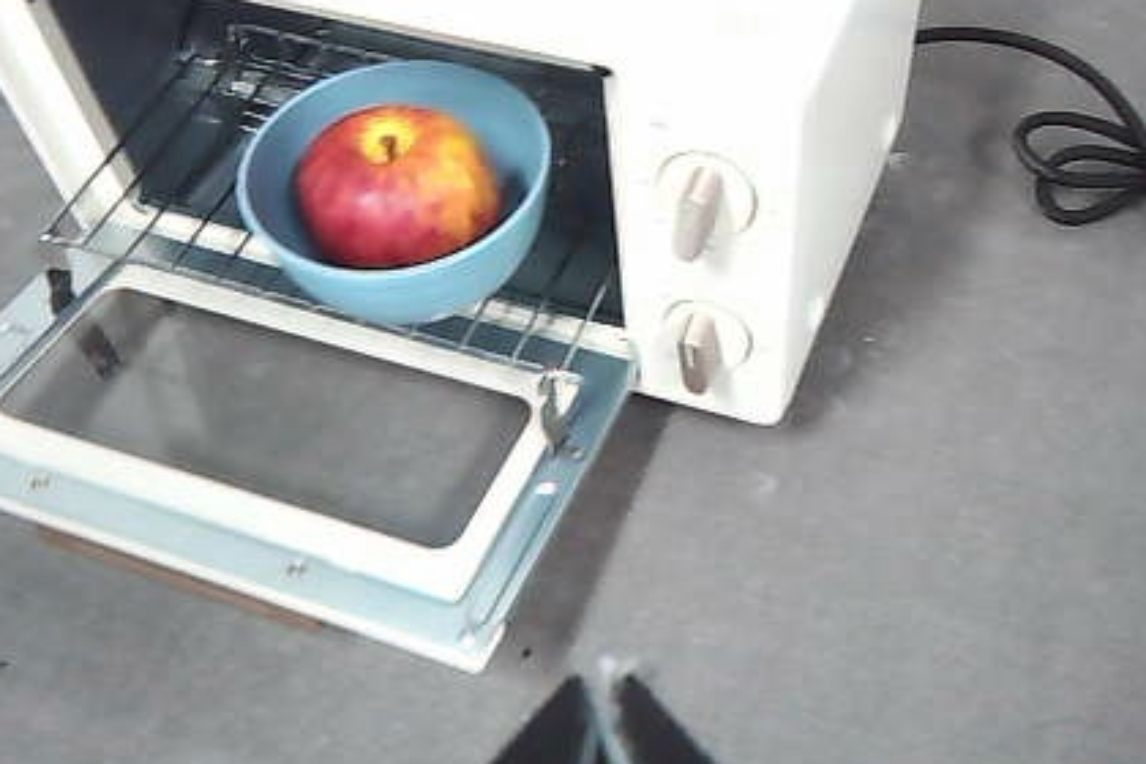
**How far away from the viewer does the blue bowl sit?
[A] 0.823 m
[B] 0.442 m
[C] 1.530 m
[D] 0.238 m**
B

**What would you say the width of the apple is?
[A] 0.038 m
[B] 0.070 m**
B

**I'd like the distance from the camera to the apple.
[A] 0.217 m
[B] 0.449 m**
B

